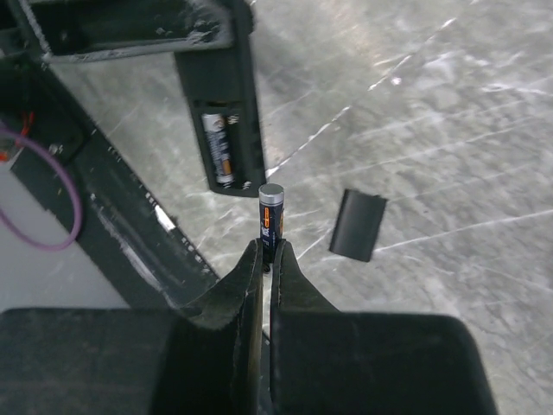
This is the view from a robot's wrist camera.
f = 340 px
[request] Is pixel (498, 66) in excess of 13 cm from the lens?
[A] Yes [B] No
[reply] [A]
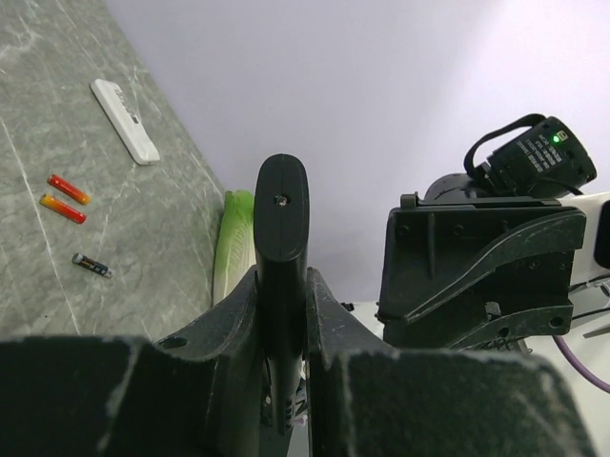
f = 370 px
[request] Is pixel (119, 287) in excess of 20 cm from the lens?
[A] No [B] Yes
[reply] [B]
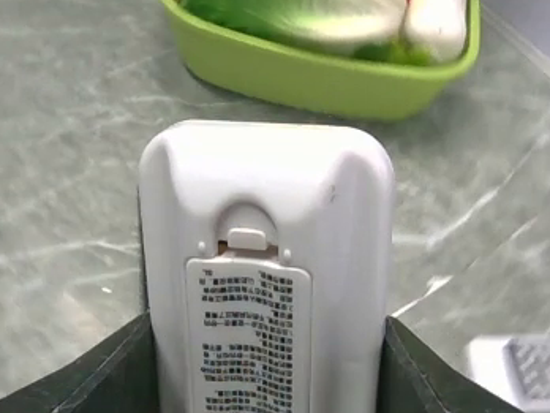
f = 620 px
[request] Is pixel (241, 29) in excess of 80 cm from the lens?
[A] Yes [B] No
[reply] [B]
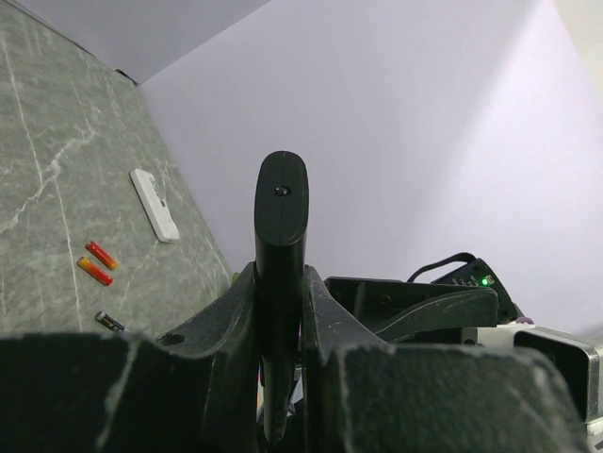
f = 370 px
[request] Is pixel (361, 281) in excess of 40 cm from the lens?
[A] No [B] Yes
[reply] [A]
